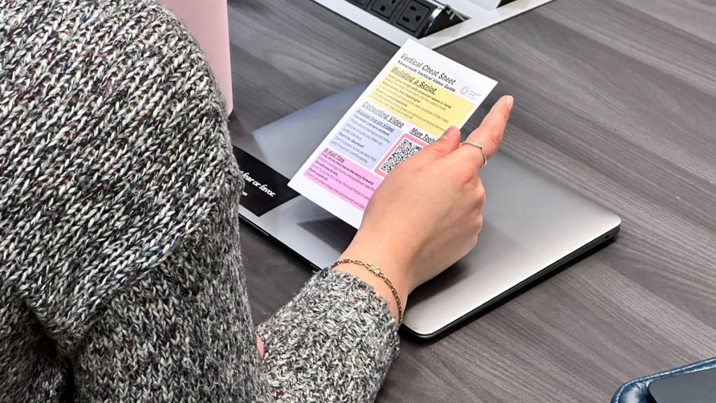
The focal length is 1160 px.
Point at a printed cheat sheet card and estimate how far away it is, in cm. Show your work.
Location: (389, 128)
Edge pixels: (308, 199), (459, 64)
Apparent size = √((459 − 308)² + (199 − 64)²) = 203 px
Actual size ≈ 14.5 cm
Distance = focal length × actual size ÷ apparent size = 1160 × 14.5 ÷ 203 = 82.9 cm
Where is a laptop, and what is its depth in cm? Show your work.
Location: (471, 283)
Edge pixels: (245, 176), (608, 239)
Apparent size = √((608 − 245)² + (239 − 176)²) = 368 px
Actual size ≈ 26.0 cm
Distance = focal length × actual size ÷ apparent size = 1160 × 26.0 ÷ 368 = 82.0 cm
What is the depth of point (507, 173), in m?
0.850
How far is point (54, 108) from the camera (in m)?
0.507
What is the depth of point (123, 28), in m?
0.519
